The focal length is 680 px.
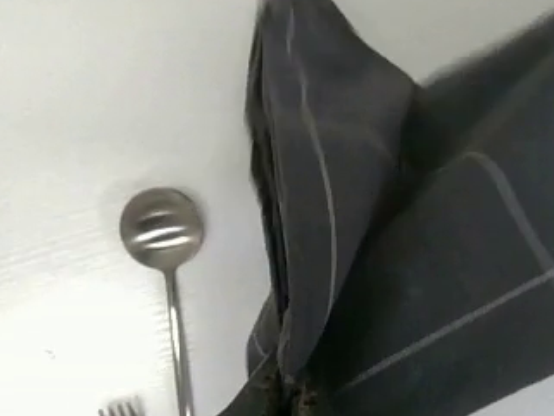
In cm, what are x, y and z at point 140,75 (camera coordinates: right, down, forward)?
(-8.6, -8.3, 45.0)

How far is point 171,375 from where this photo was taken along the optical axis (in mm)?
424

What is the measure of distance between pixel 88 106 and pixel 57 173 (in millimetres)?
47

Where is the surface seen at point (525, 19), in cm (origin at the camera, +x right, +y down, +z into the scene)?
(17.3, -13.0, 47.7)

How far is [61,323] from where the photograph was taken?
1.389ft

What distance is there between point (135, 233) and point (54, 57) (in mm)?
123

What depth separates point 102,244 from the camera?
1.419 feet

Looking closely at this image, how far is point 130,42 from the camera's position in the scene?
453 mm

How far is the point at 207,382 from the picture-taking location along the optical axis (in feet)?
1.396

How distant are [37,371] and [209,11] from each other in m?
0.255

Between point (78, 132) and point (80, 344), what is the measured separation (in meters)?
0.133

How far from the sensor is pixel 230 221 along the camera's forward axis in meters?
0.441

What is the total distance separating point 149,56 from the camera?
45.3 centimetres

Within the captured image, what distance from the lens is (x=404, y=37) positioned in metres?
0.468

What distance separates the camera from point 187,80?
0.452 meters

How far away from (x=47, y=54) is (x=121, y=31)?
0.159 ft

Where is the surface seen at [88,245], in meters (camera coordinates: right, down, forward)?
(-0.117, 0.025, 0.432)

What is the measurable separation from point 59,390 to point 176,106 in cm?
19.4
